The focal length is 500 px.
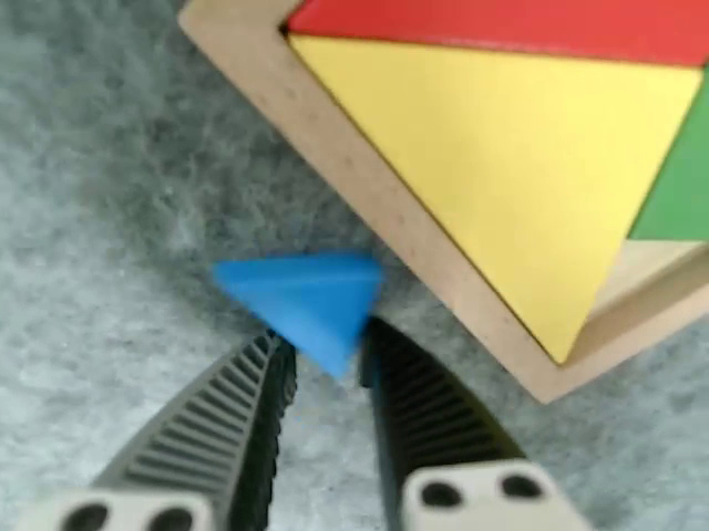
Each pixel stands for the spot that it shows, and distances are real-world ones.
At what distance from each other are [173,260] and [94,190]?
2.3 cm

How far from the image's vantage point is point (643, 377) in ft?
0.558

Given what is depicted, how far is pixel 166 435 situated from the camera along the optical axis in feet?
0.285

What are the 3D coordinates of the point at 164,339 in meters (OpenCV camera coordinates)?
(-0.047, 0.021, 0.134)

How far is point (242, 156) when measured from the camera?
10.8 cm

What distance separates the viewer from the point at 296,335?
0.388 ft

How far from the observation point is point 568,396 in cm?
17.2

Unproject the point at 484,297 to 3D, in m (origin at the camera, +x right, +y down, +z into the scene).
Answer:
(0.035, 0.009, 0.125)

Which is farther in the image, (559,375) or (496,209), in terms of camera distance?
(559,375)

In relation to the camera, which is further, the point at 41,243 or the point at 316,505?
the point at 316,505

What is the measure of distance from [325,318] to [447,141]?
0.048 m

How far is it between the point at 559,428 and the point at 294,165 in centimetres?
14.0

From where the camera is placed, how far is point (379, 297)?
0.137 meters

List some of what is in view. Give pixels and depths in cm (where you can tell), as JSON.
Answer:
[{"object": "green square", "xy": [681, 188]}, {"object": "small blue triangle", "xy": [301, 300], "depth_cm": 11.6}, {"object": "big yellow triangle", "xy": [499, 155], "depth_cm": 10.2}, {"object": "square wooden tray", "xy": [366, 211]}]

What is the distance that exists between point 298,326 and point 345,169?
0.039m

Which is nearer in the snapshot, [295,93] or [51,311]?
[295,93]

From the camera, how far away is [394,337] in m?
0.116

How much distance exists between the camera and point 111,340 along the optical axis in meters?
0.133
